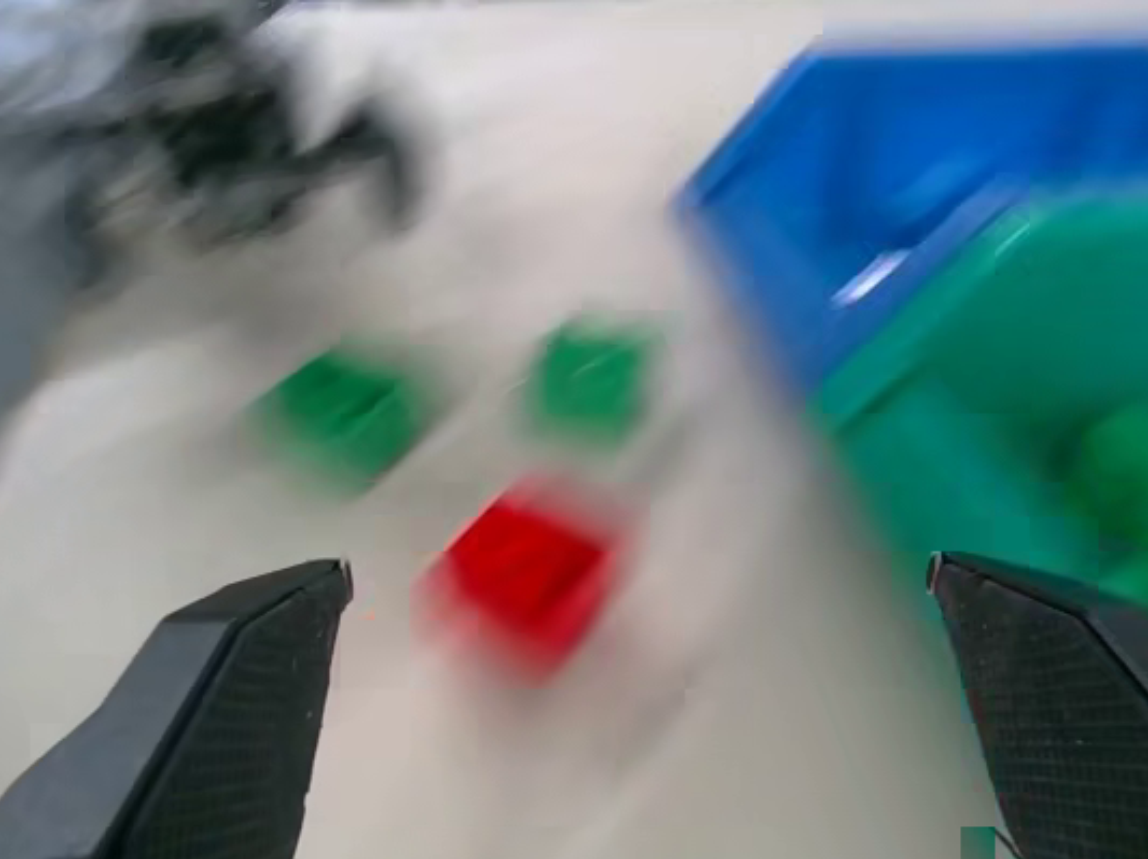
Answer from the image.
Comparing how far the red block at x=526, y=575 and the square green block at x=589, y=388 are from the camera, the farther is the square green block.
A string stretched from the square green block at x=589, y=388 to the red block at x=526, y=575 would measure 8.1 cm.
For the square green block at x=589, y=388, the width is 3.5 cm.
